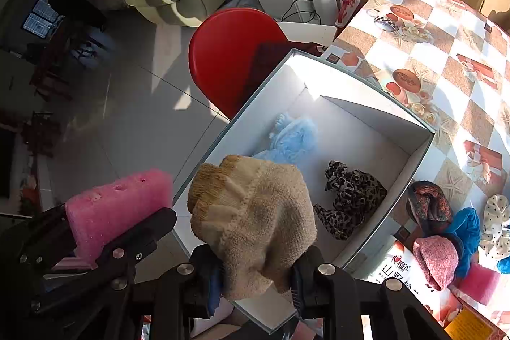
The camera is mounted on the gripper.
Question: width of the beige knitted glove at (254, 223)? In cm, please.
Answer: 5.0 cm

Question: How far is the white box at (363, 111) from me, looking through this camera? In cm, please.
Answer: 27.7 cm

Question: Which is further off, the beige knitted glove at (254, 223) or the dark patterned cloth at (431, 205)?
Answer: the dark patterned cloth

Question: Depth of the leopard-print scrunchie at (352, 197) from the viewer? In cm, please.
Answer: 24.7 cm

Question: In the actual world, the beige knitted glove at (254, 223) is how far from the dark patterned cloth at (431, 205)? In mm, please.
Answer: 238 mm

